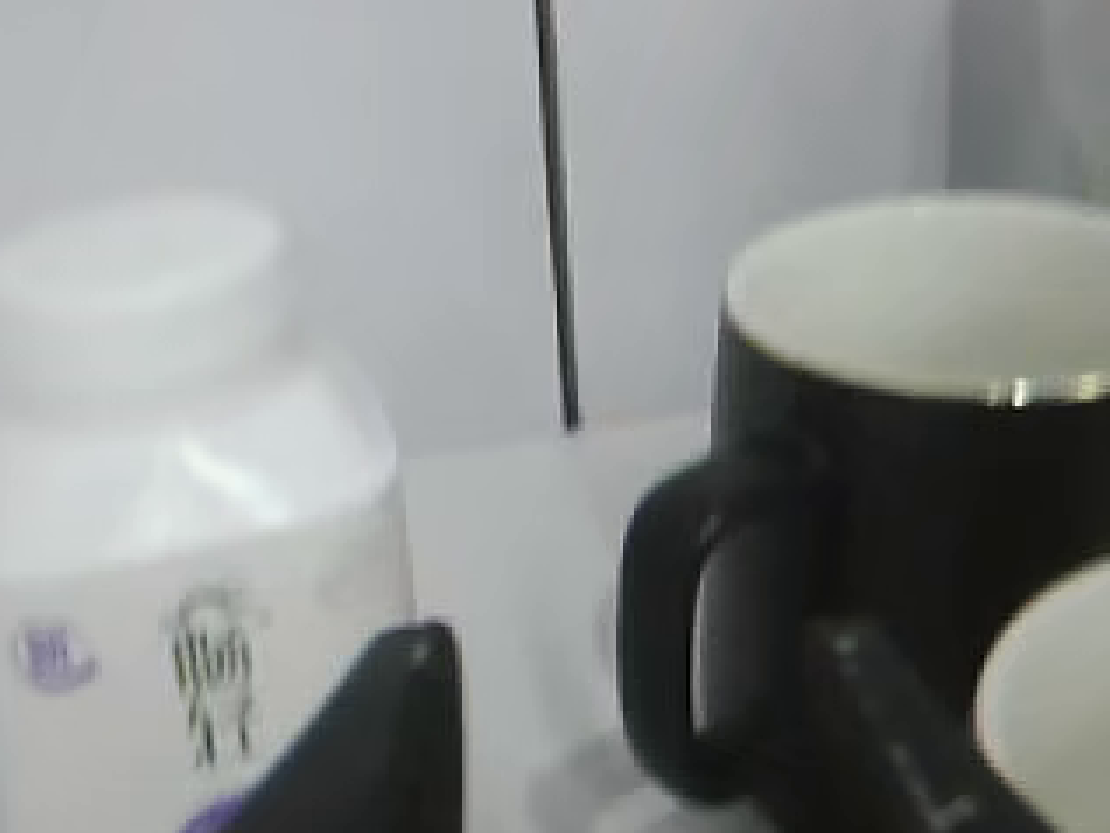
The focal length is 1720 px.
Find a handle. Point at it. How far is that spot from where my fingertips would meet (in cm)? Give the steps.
Where the fingertips would meet: at (618, 793), depth ≈ 12.0 cm
Handle: at (737, 488), depth ≈ 25.1 cm
Ahead = object depth − fingertip depth = 25.1 − 12.0 = 13.1 cm
Right of the fingertips ≈ 2.0 cm
Down from the fingertips ≈ -0.6 cm
Distance = √(ahead² + right² + down²) = √(13.1² + 2.0² + (-0.6)²) = 13.3 cm
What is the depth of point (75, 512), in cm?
20.4
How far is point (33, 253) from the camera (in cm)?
21.7
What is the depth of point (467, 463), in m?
0.42
